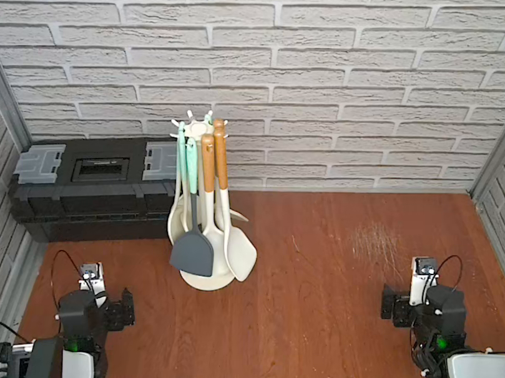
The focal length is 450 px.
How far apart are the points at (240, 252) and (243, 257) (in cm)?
1.3
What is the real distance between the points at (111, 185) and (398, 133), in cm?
71.0
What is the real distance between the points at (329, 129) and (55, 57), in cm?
65.2
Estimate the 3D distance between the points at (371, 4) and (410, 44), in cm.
12.9
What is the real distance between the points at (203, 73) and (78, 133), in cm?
36.0
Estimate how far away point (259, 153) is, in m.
1.181
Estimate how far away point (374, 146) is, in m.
1.161
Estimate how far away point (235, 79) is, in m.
1.021
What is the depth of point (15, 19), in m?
0.912
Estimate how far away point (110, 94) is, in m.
1.047
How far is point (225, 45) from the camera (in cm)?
95.3
